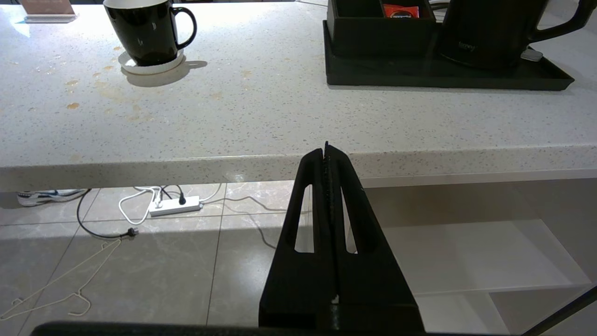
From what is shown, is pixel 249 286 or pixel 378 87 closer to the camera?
pixel 378 87

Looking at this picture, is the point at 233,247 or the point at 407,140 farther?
the point at 233,247

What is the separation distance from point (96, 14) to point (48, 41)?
137 mm

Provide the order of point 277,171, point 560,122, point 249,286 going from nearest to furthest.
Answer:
point 277,171, point 560,122, point 249,286

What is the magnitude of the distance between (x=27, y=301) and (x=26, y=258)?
0.190 metres

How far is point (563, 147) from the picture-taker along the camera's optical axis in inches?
13.30

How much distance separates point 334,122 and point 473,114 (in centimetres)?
18.0

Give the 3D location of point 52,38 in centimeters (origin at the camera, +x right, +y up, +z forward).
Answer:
(-45.0, 24.0, 55.0)

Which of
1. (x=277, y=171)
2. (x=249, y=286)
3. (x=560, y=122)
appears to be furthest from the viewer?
(x=249, y=286)

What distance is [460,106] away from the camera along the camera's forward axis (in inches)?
15.53

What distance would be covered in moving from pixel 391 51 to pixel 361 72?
0.086 metres

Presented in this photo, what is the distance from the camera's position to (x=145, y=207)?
1.344 meters

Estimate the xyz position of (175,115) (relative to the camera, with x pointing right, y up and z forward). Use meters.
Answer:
(-0.154, 0.068, 0.378)

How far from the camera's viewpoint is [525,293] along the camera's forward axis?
65.2 centimetres

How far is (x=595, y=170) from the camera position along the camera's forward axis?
14.32 inches

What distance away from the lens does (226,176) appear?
33.2 centimetres

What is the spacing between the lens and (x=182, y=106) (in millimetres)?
393

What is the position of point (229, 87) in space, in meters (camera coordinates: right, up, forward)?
(-0.098, 0.118, 0.429)

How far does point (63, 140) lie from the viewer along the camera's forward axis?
34.2 cm

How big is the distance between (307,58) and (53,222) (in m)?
1.399

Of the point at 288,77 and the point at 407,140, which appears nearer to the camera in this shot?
the point at 407,140

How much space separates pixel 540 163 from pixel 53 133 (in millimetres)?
575

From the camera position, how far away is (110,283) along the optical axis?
1.127 m
